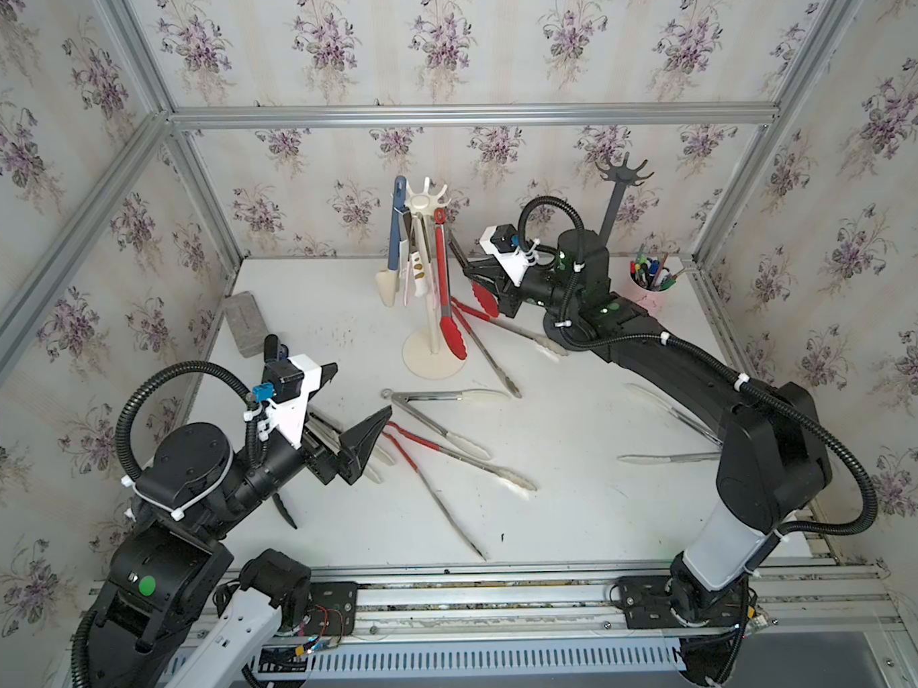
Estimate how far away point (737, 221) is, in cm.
115.7
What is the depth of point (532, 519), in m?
0.841
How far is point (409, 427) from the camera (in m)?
0.941
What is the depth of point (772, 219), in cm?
104.2
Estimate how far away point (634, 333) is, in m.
0.602
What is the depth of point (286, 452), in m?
0.501
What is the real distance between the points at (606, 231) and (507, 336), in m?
0.326
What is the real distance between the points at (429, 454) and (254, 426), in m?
0.506
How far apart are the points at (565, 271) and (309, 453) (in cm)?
38.9
